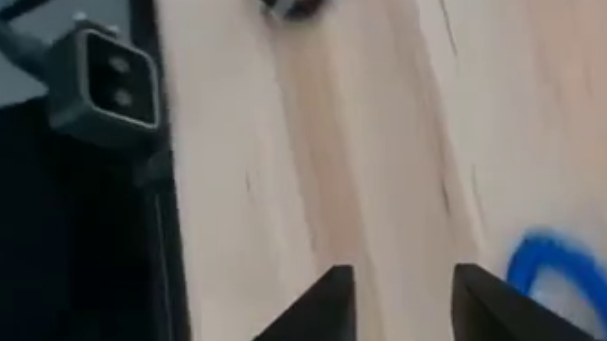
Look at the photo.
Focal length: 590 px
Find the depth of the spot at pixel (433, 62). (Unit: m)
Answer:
The camera is 0.25 m from the spot at pixel (433, 62).
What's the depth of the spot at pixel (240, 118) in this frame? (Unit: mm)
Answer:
Looks like 295 mm.
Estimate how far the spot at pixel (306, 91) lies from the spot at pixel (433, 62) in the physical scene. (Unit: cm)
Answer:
They're about 6 cm apart.
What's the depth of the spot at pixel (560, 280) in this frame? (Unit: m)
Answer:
0.20 m or so.
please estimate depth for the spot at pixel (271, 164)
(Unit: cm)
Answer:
I'd say 28 cm.
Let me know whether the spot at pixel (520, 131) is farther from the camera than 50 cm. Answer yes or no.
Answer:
No
